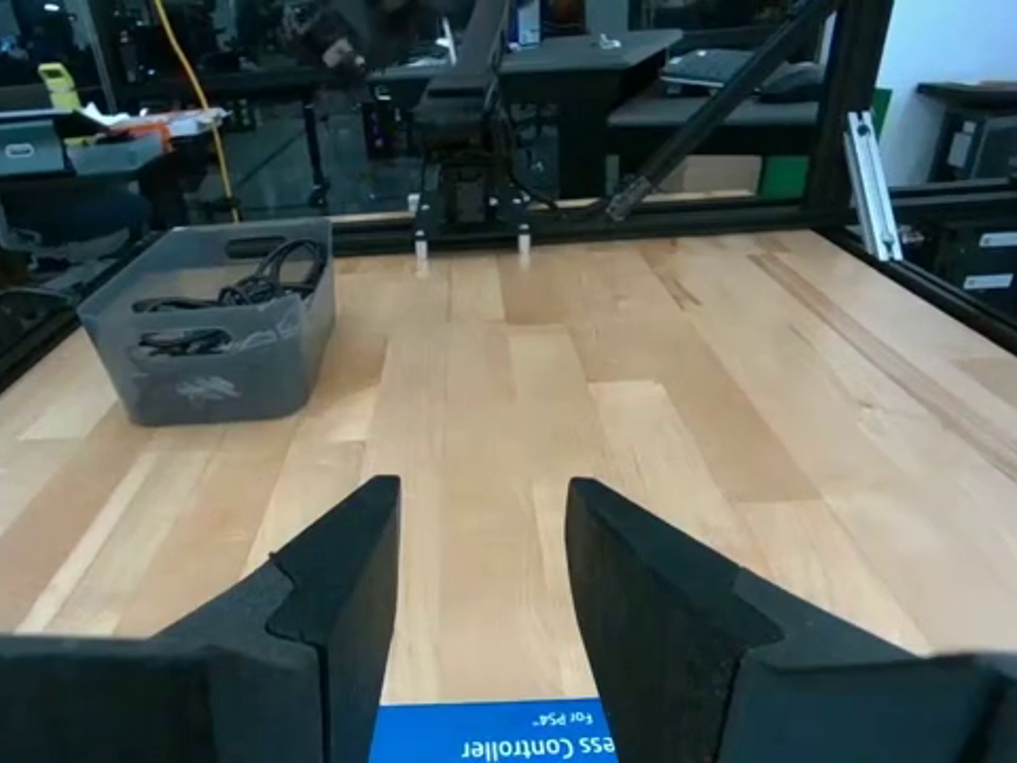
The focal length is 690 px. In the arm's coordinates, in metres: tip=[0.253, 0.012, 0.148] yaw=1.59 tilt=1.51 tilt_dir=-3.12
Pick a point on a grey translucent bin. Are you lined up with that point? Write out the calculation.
Grey translucent bin: at (242, 382)
Where the gripper would land if lowered straight down: below the picture
Gap right in the picture ≈ -0.137 m
Gap up in the picture ≈ 0.322 m
Picture right, in the arm's axes = (cos(yaw), sin(yaw)) = (cos(1.59), sin(1.59)) = (-0.019, 1.000)
Picture up, in the arm's axes = (-sin(yaw), cos(yaw)) = (-1.000, -0.019)
Move = gap right · picture right + gap up · picture up = -0.137 · (-0.019, 1.000) + 0.322 · (-1.000, -0.019) = (-0.319, -0.143) m
Goal = tip + move = (0.253, 0.012) + (-0.319, -0.143) = (-0.066, -0.131) m
Distance to move = √((-0.319)² + (-0.143)²) = 0.350 m
Lined up (within 0.02 m)? 0.350 ≥ 0.02, so no
